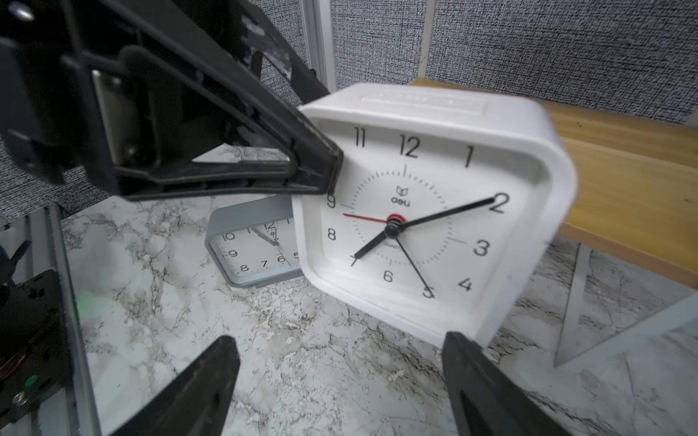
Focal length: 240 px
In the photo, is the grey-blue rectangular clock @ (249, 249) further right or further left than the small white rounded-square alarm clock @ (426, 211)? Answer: left
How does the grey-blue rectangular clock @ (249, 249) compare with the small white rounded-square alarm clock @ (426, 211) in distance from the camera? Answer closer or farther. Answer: farther
